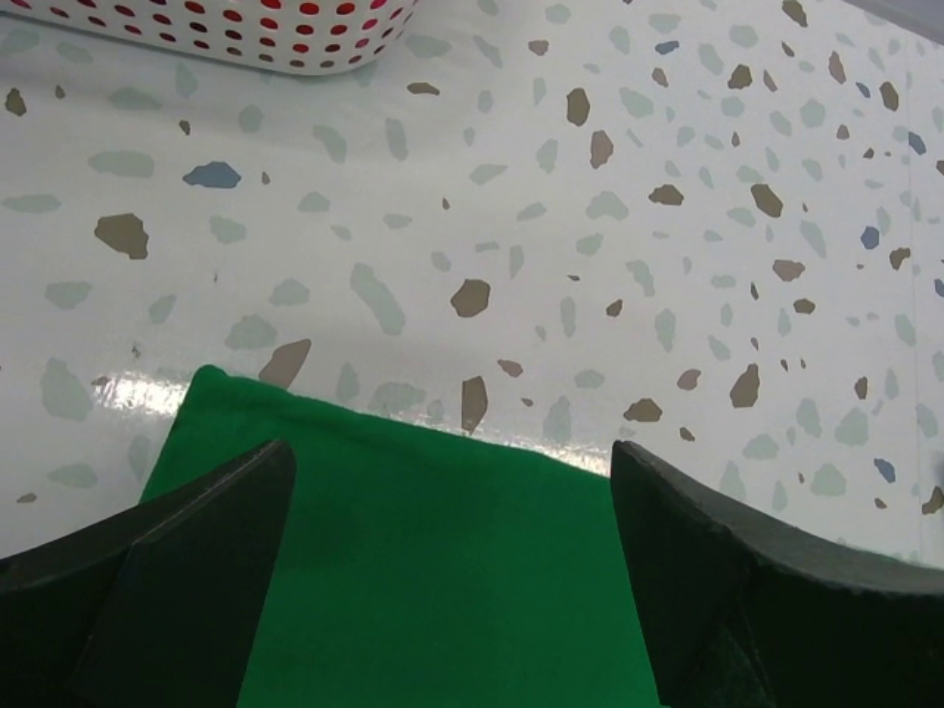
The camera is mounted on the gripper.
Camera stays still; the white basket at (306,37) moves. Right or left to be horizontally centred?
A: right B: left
A
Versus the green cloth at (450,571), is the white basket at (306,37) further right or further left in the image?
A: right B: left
B
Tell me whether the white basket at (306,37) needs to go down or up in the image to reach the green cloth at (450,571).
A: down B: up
A
